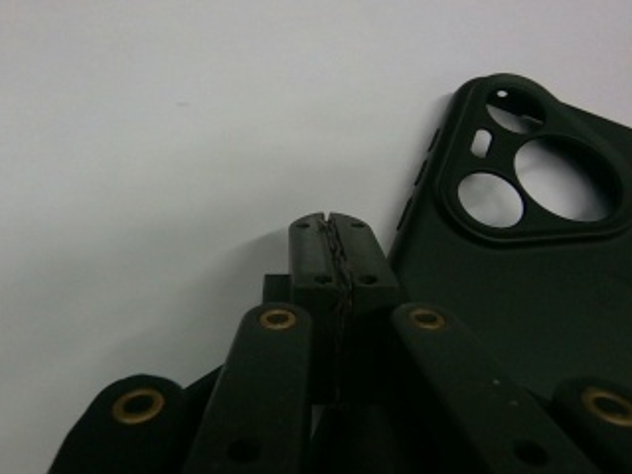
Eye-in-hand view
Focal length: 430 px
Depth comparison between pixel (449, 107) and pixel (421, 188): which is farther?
Pixel (449, 107).
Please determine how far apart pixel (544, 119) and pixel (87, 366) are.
14.2 centimetres.
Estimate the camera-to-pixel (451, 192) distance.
11.2 centimetres.
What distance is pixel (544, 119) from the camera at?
13.4 centimetres.
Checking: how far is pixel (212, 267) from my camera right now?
10.7 centimetres.
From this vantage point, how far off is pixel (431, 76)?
15.0 centimetres.
